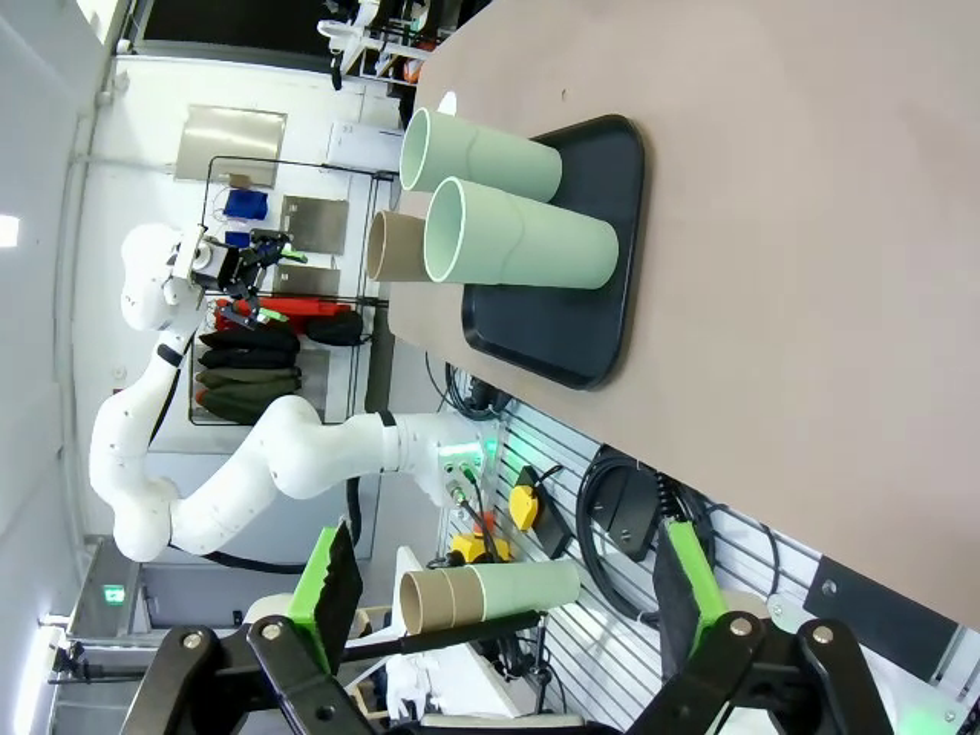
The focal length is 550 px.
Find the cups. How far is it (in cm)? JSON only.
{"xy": [522, 239], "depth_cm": 43.4}
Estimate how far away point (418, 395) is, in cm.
374.0
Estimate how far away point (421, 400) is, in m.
3.71
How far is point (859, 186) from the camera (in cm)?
27.2
